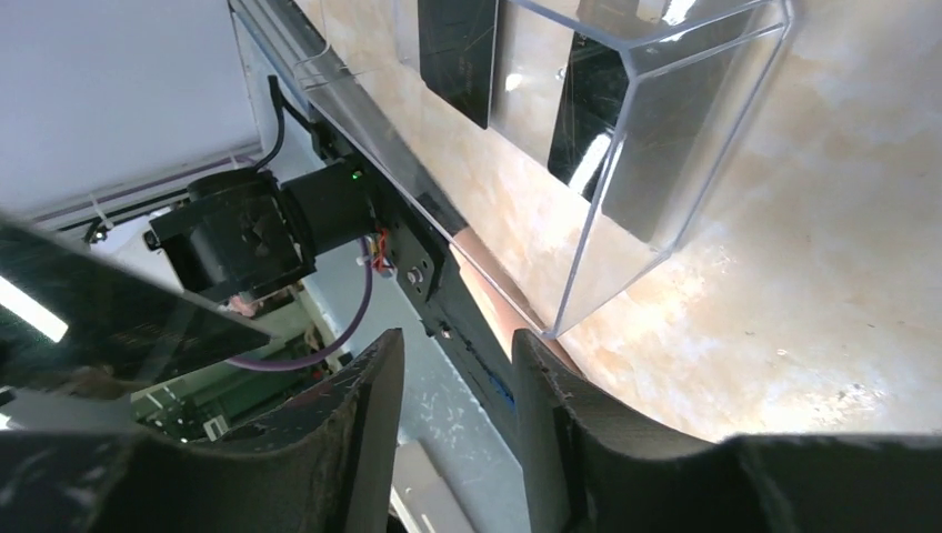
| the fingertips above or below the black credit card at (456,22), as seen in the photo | below |
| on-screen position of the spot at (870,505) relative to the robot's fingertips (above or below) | below |
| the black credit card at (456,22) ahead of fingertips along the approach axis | 148 mm |
